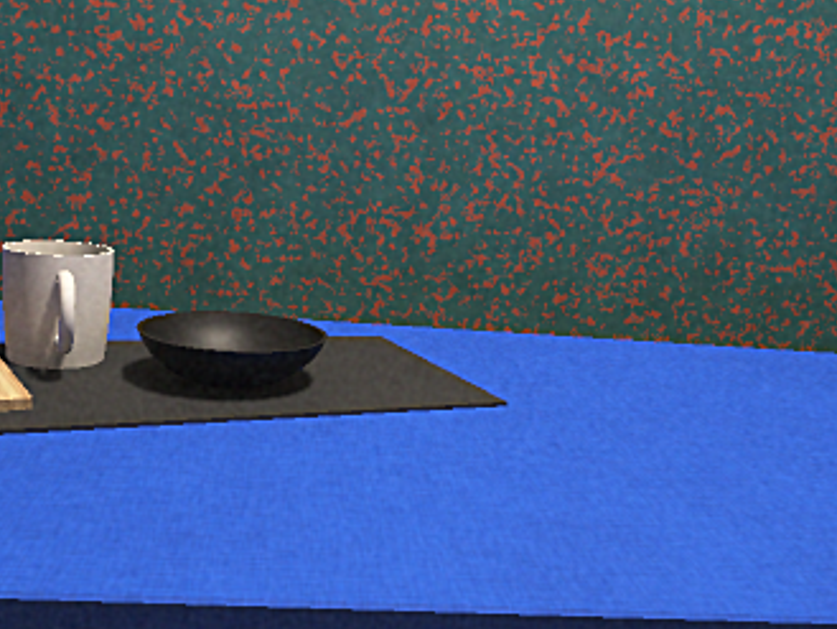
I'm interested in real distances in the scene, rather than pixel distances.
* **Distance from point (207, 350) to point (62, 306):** 3.8 inches
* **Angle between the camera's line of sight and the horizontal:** 10 degrees
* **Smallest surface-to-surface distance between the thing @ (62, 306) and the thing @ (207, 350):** 1.1 inches
